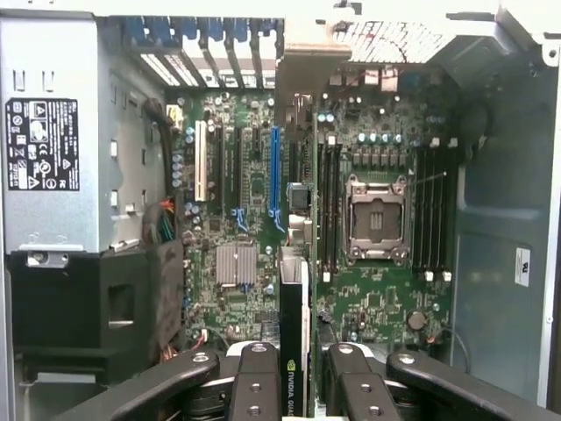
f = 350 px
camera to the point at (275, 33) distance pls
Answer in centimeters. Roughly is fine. Approximately 27 centimetres
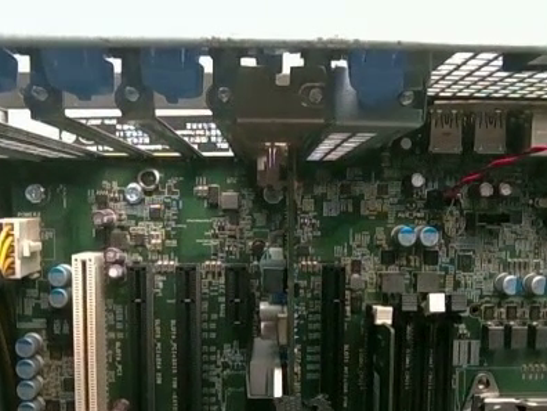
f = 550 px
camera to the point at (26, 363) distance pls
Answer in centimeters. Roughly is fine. Approximately 22 centimetres
